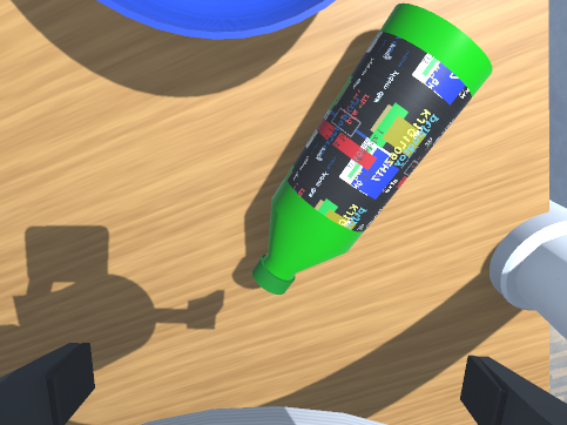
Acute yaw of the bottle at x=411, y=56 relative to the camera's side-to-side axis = 58 degrees
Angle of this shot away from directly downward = 24 degrees
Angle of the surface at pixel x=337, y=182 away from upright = 68 degrees
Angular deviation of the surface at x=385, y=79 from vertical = 48 degrees
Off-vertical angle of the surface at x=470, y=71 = 70 degrees
